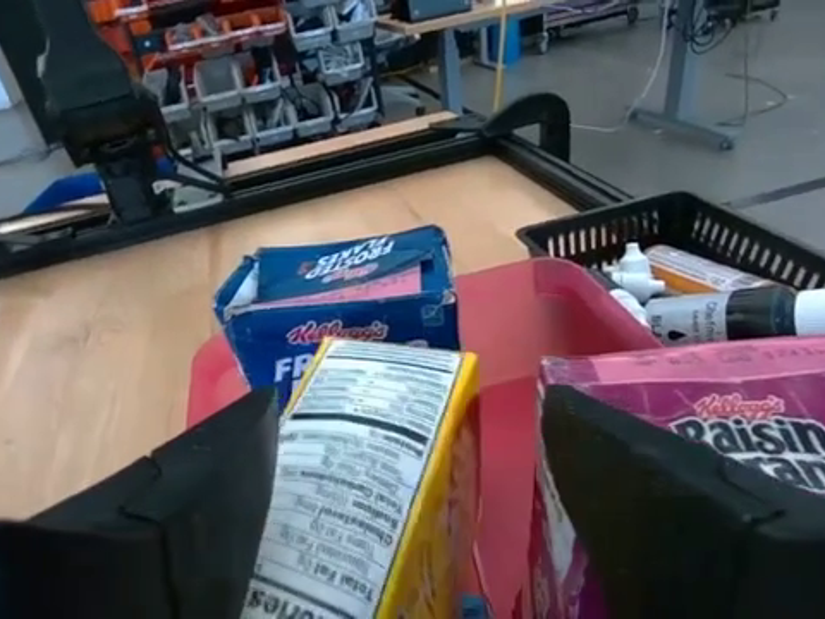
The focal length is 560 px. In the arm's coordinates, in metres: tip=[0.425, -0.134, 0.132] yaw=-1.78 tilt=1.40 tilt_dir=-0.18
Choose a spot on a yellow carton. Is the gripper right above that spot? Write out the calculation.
Yellow carton: at (353, 482)
Where the gripper would land: (418, 459)
Error right in the image ≈ -0.013 m
Error up in the image ≈ -0.006 m
Image right, in the arm's axes = (cos(yaw), sin(yaw)) = (cos(-1.78), sin(-1.78)) = (-0.208, -0.978)
Image up, in the arm's axes = (-sin(yaw), cos(yaw)) = (0.978, -0.208)
Move = error right · image right + error up · image up = -0.013 · (-0.208, -0.978) + (-0.006) · (0.978, -0.208) = (-0.003, 0.014) m
Target = tip + move = (0.425, -0.134) + (-0.003, 0.014) = (0.422, -0.120) m
Length of the move = √((-0.003)² + 0.014²) = 0.014 m
Lined up (within 0.02 m)? 0.014 < 0.02, so yes
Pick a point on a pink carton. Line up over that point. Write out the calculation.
Pink carton: at (739, 437)
Where the gripper would land: (418, 459)
Error right in the image ≈ 0.062 m
Error up in the image ≈ -0.006 m (measured in the arm's xy plane; from this camera angle, the point appears above the landing spot)
Image right, in the arm's axes = (cos(yaw), sin(yaw)) = (cos(-1.78), sin(-1.78)) = (-0.208, -0.978)
Image up, in the arm's axes = (-sin(yaw), cos(yaw)) = (0.978, -0.208)
Move = error right · image right + error up · image up = 0.062 · (-0.208, -0.978) + (-0.006) · (0.978, -0.208) = (-0.019, -0.059) m
Target = tip + move = (0.425, -0.134) + (-0.019, -0.059) = (0.406, -0.193) m
Length of the move = √((-0.019)² + (-0.059)²) = 0.062 m
Lined up already (within 0.02 m)? 0.062 ≥ 0.02, so no
